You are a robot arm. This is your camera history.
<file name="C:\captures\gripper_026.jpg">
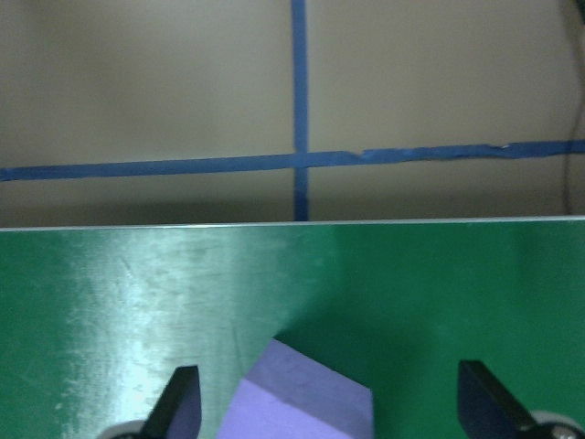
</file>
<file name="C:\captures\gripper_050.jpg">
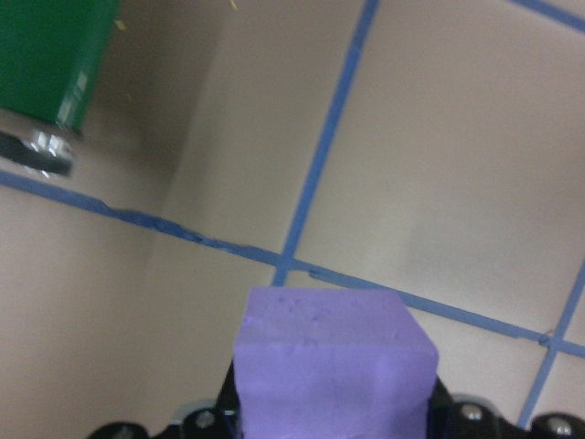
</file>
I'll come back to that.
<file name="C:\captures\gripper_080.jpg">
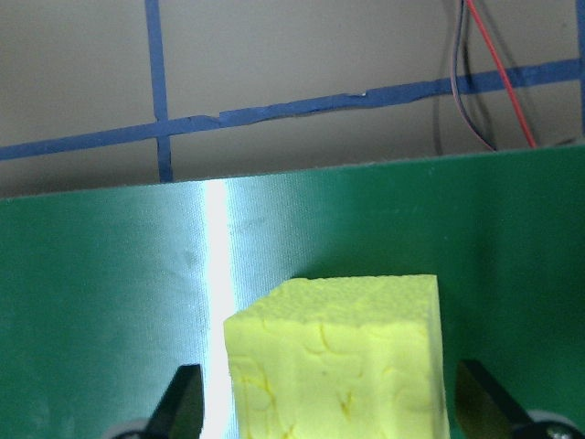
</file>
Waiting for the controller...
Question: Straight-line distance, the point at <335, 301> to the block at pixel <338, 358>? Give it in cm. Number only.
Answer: 2.4

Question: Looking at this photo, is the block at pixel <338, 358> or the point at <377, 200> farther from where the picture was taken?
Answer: point at <377, 200>

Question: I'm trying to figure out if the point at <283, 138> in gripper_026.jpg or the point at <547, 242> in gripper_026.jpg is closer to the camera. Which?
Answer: point at <547, 242> in gripper_026.jpg

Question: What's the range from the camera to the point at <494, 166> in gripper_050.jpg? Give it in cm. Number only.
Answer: 32.1

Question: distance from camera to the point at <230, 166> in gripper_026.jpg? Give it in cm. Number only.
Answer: 29.6

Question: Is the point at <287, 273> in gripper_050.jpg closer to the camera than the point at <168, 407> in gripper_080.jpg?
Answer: nope

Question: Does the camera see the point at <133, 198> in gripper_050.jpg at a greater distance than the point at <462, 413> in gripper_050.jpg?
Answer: yep

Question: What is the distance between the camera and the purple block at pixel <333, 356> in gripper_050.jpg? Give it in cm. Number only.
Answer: 12.3

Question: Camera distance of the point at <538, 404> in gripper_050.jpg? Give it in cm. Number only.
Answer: 35.5

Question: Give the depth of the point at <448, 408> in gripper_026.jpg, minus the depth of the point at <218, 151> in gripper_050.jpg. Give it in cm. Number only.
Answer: -8.1

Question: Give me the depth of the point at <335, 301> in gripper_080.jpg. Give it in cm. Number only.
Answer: 14.5

